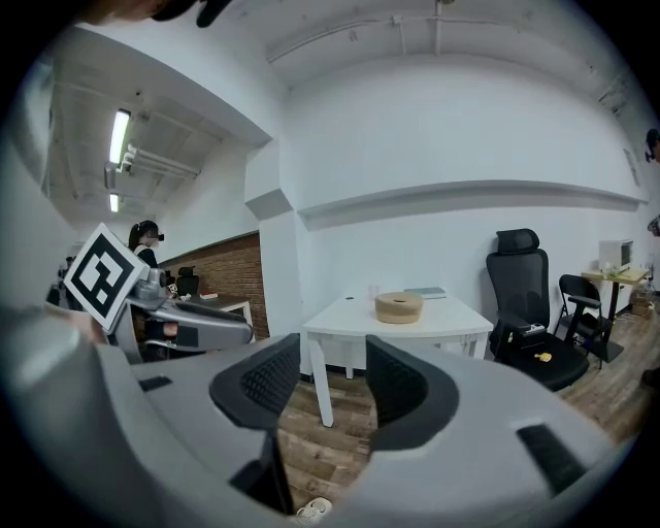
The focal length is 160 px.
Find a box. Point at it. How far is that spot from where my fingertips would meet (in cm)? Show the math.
Where the fingertips would meet: pixel (321, 332), depth ~ 10.7 cm
Box: pixel (399, 307), depth ~ 60.1 cm
Ahead = object depth - fingertip depth = 60.1 - 10.7 = 49.4 cm
Right of the fingertips ~ 29.2 cm
Down from the fingertips ~ 14.8 cm
Total distance = sqrt(ahead**2 + right**2 + down**2) = sqrt(49.4**2 + 29.2**2 + 14.8**2) = 59.3 cm
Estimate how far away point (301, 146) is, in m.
1.189
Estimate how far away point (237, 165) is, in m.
1.641
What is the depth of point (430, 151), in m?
0.825
